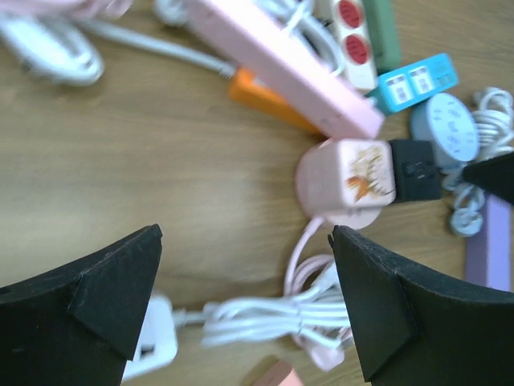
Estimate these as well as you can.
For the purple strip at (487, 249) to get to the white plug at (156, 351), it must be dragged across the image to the left.
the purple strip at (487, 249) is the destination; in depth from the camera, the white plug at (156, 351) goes farther
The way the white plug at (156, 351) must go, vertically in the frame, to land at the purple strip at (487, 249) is up.
